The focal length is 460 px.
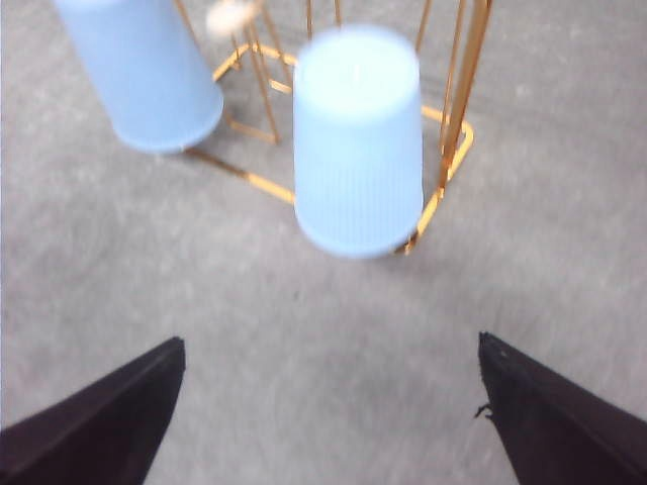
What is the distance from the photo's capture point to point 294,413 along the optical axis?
10.89 inches

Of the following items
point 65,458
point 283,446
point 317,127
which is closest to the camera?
point 65,458

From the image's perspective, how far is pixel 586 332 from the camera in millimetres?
286

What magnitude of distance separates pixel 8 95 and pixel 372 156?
388mm

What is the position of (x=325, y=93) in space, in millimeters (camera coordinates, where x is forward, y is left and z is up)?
(198, 3, 64)

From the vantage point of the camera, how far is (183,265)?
0.33m

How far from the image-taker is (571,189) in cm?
33.2

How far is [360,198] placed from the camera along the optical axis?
235 millimetres

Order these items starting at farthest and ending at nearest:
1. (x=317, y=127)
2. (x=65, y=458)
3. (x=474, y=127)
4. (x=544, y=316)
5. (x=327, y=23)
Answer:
(x=327, y=23), (x=474, y=127), (x=544, y=316), (x=317, y=127), (x=65, y=458)

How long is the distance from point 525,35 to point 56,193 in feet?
1.36

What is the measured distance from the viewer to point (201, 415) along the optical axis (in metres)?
0.28

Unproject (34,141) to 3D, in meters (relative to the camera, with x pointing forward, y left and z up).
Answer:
(0.390, 0.253, 0.085)

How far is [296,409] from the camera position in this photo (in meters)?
0.28

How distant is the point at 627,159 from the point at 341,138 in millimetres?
254

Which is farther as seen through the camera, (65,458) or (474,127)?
(474,127)

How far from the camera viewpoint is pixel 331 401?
0.28 m

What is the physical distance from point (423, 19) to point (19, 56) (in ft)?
1.26

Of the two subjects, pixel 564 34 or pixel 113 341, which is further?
pixel 564 34

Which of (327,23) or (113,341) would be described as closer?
(113,341)

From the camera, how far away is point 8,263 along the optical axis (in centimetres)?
33.9

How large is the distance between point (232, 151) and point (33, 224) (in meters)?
0.16

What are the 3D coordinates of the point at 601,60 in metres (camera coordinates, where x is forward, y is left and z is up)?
(0.384, -0.225, 0.152)

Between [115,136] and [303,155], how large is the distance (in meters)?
0.23
